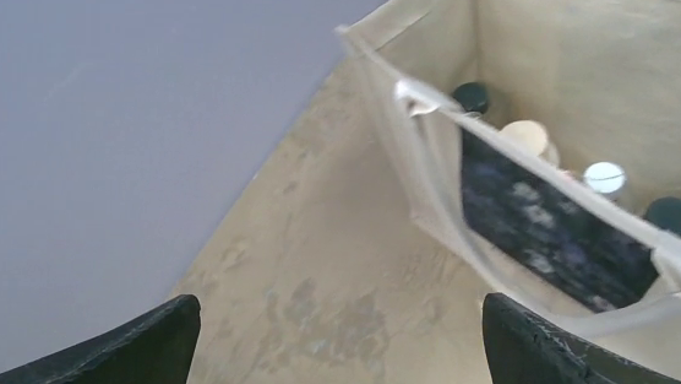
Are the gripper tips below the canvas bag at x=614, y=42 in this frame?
Yes.
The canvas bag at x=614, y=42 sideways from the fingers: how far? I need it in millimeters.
205mm right.
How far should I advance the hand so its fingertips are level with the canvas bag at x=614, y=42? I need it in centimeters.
27.2cm forward.
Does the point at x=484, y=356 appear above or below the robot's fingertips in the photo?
Below.
